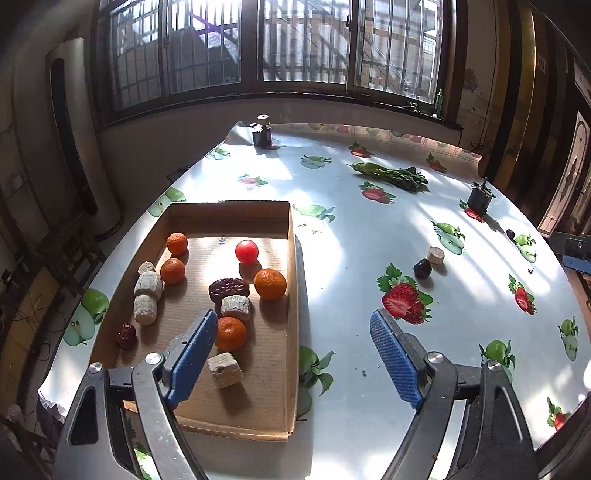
The real width of the red tomato at (247, 250) is roughly 2.8 centimetres.
In this photo, of the cardboard tray and the red tomato at (247, 250), the more distant one is the red tomato.
The dark round fruit at (126, 335) sits 18.3 centimetres from the camera.
